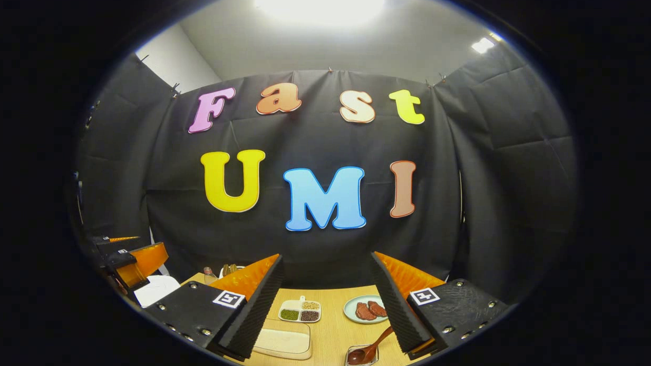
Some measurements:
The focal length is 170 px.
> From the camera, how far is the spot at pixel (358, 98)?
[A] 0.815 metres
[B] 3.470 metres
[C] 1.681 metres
A
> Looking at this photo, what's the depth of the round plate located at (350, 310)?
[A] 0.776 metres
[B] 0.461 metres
B
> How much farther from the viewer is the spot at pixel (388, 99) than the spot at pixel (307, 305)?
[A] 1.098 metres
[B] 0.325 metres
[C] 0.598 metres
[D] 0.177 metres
B
